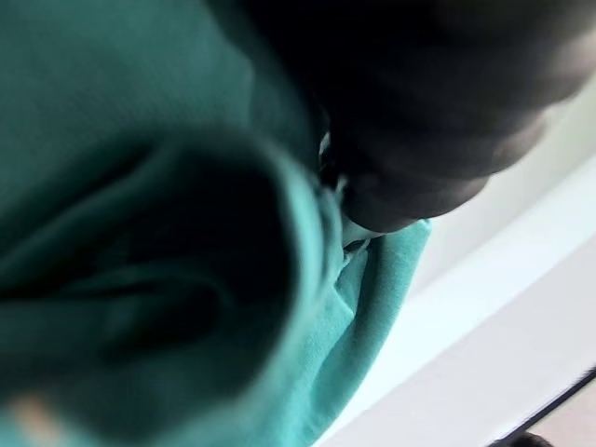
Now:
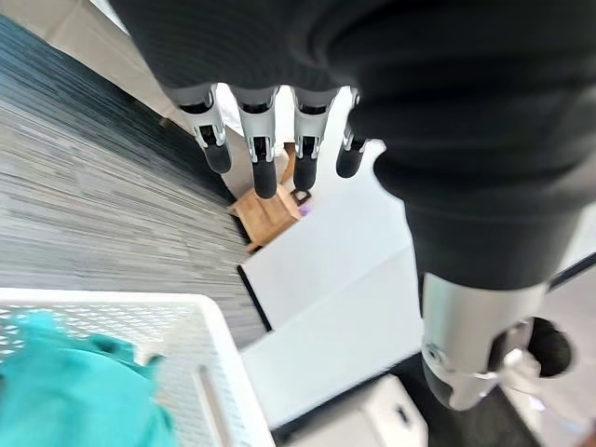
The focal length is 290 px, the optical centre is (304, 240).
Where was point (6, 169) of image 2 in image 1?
out of view
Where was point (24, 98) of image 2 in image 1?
out of view
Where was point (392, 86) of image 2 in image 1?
on the gripper
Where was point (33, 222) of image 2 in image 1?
out of view
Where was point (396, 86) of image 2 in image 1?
on the gripper
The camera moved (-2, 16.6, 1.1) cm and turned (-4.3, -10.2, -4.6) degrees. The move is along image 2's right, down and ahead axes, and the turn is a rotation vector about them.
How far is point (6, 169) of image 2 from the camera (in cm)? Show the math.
Same point in image 1: out of view, so can't triangulate
Depth: about 86.0 cm
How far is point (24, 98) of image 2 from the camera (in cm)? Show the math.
Same point in image 1: out of view, so can't triangulate
Depth: about 105.9 cm
